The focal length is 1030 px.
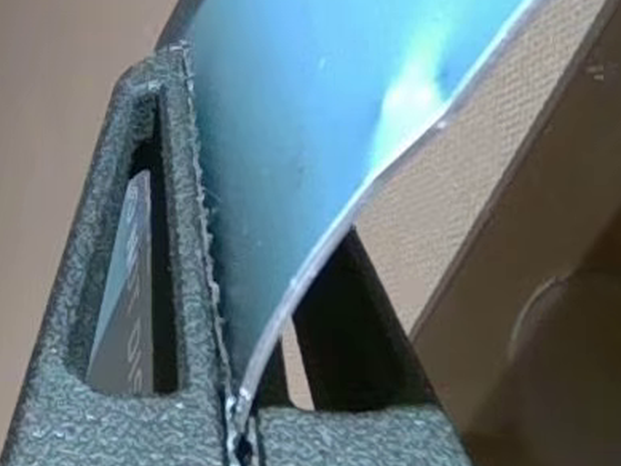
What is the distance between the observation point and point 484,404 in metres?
0.189

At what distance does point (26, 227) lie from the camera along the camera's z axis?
1.617ft

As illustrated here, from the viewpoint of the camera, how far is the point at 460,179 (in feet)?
0.701

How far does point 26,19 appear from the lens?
18.40 inches

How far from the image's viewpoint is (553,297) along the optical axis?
0.575 ft

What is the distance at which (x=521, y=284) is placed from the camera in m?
0.181

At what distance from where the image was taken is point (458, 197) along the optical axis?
21.4cm

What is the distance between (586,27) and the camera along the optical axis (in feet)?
0.567

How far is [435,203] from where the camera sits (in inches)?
8.73
